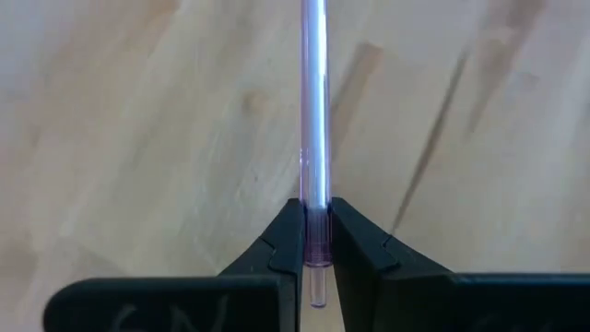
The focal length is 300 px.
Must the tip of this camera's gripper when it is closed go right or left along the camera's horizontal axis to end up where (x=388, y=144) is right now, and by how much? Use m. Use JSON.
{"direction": "right", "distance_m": 0.029}

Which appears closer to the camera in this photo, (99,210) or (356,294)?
(356,294)

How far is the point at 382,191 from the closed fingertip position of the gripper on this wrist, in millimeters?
30

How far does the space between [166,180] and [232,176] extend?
1.14 inches

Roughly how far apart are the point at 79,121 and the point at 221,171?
71 millimetres

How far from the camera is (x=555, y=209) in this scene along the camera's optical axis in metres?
0.117

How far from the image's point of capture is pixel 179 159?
0.425 feet

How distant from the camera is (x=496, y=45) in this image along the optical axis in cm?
12.9

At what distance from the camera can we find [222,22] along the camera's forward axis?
138 mm

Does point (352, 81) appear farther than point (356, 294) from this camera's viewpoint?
Yes

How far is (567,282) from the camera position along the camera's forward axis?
0.035m

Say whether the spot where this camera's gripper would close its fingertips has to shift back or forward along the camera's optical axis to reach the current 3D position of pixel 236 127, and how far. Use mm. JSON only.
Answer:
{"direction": "forward", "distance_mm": 21}

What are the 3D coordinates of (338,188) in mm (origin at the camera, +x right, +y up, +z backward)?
(19, -10, -124)

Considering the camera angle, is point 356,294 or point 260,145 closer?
point 356,294

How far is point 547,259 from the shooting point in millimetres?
115

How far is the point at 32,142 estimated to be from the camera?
0.135 meters

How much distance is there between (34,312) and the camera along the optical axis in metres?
0.123

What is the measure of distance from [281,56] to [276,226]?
3.27 inches

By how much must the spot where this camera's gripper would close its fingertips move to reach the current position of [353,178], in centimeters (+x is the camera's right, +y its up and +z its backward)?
(1.4, 1.3, -1.5)

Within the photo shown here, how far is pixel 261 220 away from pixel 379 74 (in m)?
0.080

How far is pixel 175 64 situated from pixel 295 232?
102mm

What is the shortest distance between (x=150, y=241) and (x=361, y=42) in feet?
0.408

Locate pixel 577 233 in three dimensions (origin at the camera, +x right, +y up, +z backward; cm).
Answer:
(11.0, -2.7, -11.6)

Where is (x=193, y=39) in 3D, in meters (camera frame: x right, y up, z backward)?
(-0.046, 0.058, -0.138)

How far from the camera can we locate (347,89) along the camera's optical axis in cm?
13.0
